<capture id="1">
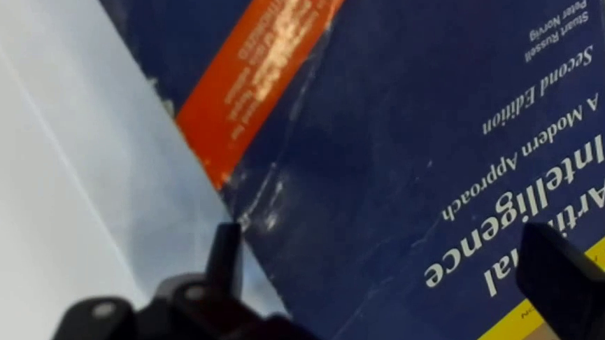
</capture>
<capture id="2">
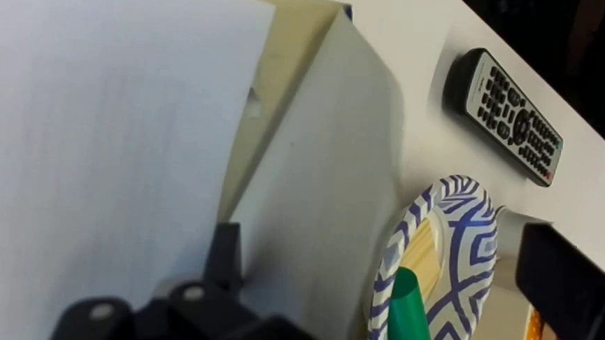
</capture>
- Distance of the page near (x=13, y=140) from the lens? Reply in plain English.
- Close to 13.5 centimeters.
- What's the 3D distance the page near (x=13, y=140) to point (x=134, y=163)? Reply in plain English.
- Around 3.7 centimeters.
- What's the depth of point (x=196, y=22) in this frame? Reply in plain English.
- Estimated at 16.9 centimeters.
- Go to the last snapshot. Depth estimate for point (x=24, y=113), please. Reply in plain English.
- The depth is 13.6 centimeters.
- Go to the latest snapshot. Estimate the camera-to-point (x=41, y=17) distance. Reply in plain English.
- It's roughly 13.5 centimeters from the lens.
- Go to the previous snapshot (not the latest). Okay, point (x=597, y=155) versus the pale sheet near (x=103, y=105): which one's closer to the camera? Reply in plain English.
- The pale sheet near (x=103, y=105), it seems.
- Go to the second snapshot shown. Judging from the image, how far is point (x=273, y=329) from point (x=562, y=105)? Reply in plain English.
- Around 54.1 centimeters.
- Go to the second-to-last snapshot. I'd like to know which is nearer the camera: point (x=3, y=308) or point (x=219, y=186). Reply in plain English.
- Point (x=219, y=186) is nearer.
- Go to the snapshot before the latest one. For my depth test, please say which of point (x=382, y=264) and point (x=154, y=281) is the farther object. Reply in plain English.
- Looks like point (x=382, y=264).
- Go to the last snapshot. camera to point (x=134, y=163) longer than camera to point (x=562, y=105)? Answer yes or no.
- no
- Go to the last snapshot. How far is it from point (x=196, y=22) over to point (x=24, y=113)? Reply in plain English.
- They're about 6.2 centimeters apart.
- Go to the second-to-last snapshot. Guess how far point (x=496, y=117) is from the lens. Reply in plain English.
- About 21.0 centimeters from the camera.
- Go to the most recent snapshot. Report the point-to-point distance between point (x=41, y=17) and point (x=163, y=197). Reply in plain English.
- Roughly 6.7 centimeters in a straight line.
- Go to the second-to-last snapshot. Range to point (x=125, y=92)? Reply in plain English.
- Close to 13.4 centimeters.
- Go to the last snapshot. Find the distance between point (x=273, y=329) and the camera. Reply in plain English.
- Approximately 9.4 centimeters.
